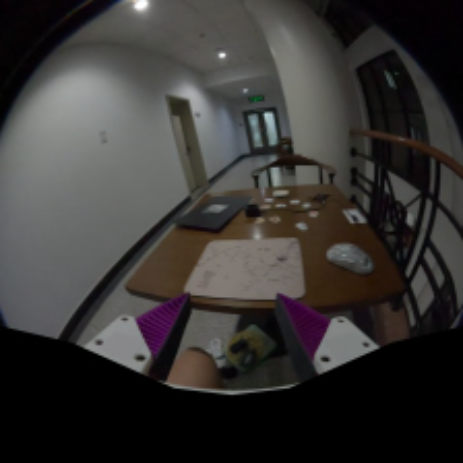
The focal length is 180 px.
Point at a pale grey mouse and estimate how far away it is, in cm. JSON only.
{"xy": [352, 257], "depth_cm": 33.6}
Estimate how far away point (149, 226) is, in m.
2.371
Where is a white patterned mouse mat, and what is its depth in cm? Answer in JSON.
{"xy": [247, 267], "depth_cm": 42.8}
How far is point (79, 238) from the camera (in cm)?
128.1
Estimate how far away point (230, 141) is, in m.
5.614
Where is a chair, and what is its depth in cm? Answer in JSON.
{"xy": [292, 160], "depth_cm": 146.0}
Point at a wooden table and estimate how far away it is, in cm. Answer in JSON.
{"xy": [187, 259], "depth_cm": 50.4}
